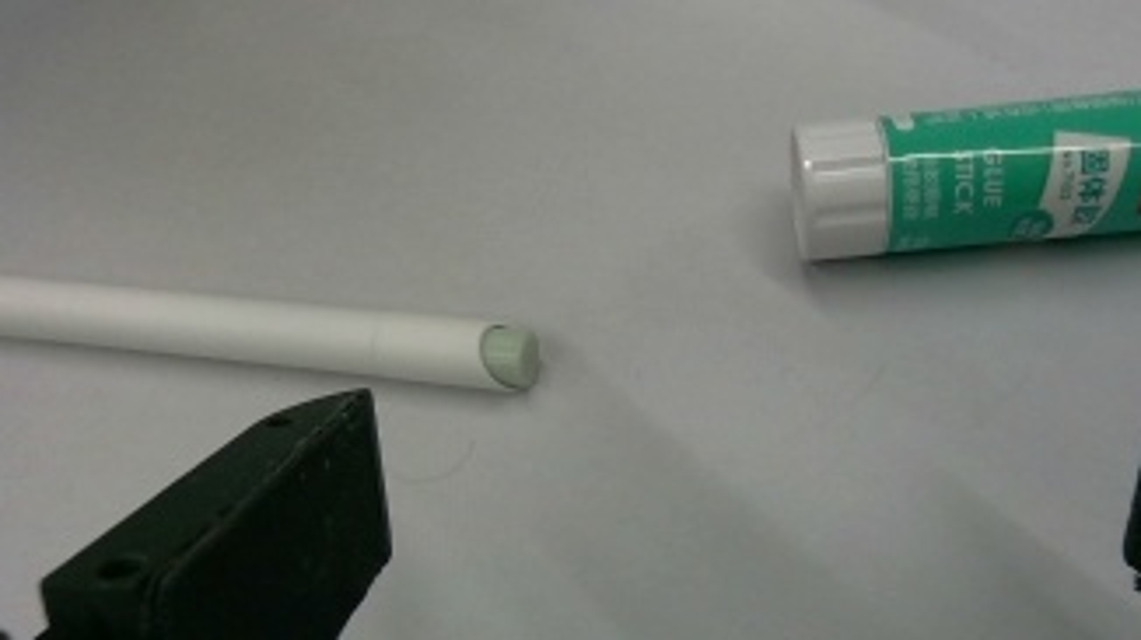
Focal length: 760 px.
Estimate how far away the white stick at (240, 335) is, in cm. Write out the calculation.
Physical size ≈ 1.1 cm
Edge pixels: (238, 360), (245, 301)
Size in the image = √((245 - 238)² + (360 - 301)²) = 59 px
Depth = focal length × physical size / size in the image = 760 × 1.1 / 59 = 14.2 cm
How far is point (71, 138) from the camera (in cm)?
19.2
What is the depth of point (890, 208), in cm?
13.1
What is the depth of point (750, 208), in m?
0.16
